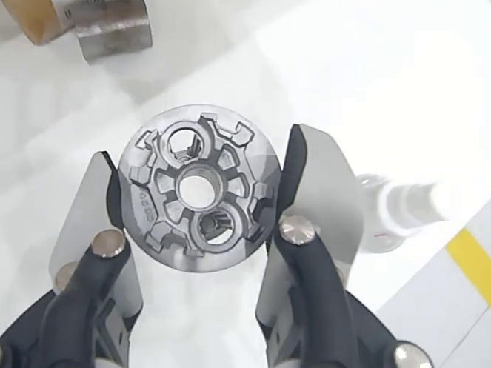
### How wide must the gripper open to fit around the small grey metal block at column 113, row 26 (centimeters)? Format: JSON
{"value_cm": 5.1}

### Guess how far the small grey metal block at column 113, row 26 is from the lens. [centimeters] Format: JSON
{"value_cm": 24.6}

